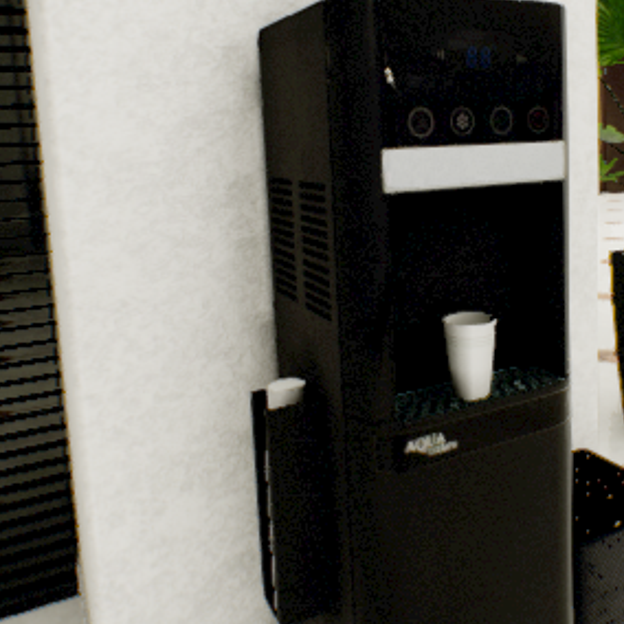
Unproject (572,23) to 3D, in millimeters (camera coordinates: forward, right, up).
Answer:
(1250, 507, 564)

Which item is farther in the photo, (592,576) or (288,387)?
(592,576)

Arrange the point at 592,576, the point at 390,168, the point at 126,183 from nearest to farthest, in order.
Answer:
the point at 390,168, the point at 126,183, the point at 592,576

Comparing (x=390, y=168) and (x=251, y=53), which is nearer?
(x=390, y=168)

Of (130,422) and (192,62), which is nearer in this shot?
(192,62)

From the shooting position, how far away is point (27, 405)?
2841mm

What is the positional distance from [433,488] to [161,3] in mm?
763

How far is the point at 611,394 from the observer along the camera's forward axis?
7.89 feet

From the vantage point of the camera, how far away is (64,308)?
3.81 ft

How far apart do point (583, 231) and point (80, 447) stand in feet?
3.20

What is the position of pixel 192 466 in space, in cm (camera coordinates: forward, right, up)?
(117, -17, -23)

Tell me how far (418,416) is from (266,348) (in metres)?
0.36

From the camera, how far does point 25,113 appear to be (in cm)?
678

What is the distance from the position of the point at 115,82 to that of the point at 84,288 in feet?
0.96

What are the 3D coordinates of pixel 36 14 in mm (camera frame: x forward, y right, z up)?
(1069, -400, 446)

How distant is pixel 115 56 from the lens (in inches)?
39.3

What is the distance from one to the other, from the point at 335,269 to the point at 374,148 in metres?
0.16

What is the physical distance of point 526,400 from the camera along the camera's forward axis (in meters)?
0.93

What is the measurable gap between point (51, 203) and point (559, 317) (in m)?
0.85

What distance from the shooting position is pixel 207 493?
1190 mm

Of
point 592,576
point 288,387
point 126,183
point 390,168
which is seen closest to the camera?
point 390,168

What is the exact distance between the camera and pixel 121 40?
3.27 feet

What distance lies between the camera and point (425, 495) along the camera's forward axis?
2.94 feet
